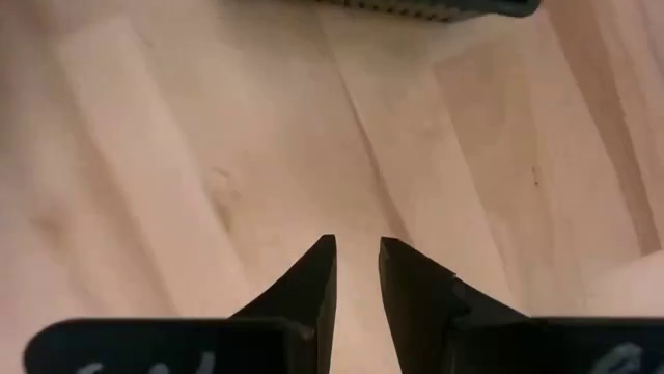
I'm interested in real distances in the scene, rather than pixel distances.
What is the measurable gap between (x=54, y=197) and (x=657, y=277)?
14.30 inches

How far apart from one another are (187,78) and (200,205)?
0.069 m

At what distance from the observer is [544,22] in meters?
0.186

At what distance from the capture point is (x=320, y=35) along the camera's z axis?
7.15 inches

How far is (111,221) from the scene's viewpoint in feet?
0.621

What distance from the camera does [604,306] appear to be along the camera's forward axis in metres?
0.211

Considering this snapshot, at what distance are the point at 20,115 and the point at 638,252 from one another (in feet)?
1.206

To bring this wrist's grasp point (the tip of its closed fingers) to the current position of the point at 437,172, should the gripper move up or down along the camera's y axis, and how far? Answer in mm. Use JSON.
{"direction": "up", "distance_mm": 28}

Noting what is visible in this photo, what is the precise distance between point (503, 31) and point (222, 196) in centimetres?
18.1

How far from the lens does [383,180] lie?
19.3cm

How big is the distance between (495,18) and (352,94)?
0.089 m

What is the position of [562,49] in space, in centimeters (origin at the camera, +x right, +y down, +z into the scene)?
(13.2, -7.9, 18.8)

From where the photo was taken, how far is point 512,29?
0.608 ft

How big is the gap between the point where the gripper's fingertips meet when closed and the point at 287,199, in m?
0.091

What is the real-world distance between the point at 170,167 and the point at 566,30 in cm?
23.4

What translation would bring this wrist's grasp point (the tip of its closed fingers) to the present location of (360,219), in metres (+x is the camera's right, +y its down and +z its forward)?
(0.008, -0.001, 0.086)

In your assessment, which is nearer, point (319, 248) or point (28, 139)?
point (319, 248)

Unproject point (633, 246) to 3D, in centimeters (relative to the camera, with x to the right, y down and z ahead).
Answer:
(18.8, 3.5, 20.6)

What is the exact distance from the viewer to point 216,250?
194mm

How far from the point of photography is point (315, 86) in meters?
0.185

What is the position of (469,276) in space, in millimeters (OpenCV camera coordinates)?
(85, 53, 204)

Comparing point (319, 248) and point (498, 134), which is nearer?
point (319, 248)

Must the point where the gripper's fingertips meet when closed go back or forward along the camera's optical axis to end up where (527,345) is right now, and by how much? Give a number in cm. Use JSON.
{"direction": "back", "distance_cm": 6.8}

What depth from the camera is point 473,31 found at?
0.185 meters
